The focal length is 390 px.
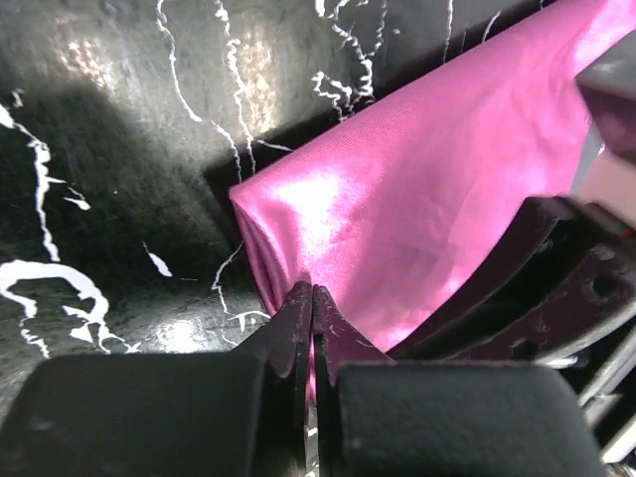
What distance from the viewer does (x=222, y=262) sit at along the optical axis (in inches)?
4.85

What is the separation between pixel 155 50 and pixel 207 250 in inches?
2.19

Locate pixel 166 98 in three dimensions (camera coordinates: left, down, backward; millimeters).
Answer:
(36, -34, -91)

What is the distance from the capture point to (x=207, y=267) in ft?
0.395

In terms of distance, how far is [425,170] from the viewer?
0.169 m

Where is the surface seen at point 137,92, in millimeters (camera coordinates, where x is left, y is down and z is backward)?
(41, -34, -87)

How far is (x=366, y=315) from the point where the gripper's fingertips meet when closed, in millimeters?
53

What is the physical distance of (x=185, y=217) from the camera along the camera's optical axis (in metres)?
0.108

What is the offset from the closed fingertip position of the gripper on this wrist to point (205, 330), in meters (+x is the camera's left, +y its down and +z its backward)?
(0.037, 0.011, 0.018)

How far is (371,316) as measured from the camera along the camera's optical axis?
0.644 ft

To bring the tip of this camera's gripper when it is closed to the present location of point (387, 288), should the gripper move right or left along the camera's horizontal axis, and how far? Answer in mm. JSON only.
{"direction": "right", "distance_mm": 36}

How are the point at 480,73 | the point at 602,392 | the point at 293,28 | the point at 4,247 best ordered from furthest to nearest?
the point at 480,73, the point at 602,392, the point at 293,28, the point at 4,247

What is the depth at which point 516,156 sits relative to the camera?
0.699 feet

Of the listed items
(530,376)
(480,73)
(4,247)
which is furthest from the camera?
(480,73)

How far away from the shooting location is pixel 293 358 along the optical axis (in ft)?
0.255

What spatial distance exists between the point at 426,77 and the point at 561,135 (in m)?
0.142

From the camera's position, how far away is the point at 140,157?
0.306 ft

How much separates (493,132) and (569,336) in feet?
0.352

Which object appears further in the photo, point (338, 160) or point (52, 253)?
point (338, 160)

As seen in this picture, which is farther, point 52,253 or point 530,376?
point 52,253

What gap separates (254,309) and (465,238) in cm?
13.4

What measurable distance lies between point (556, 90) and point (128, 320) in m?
0.230

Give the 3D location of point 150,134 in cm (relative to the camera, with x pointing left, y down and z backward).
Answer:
(4.1, -2.6, -9.3)

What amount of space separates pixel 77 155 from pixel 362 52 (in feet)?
0.285

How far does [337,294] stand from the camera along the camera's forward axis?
0.169 m

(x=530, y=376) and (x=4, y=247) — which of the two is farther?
(x=4, y=247)

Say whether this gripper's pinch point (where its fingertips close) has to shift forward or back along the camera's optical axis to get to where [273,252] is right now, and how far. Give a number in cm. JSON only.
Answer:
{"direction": "back", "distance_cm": 2.0}
